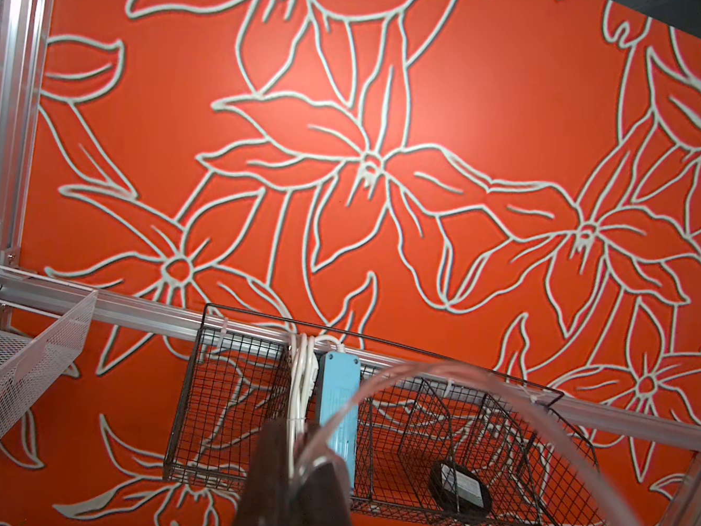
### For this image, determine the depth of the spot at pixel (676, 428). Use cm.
70.9 centimeters.

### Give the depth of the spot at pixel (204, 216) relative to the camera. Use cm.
43.5 centimeters.

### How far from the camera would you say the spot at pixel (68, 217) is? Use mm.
391 millimeters.

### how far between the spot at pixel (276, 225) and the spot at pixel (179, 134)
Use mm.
161 millimeters.

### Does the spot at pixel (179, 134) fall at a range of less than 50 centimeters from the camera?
Yes.

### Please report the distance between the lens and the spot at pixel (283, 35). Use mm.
405 millimeters.

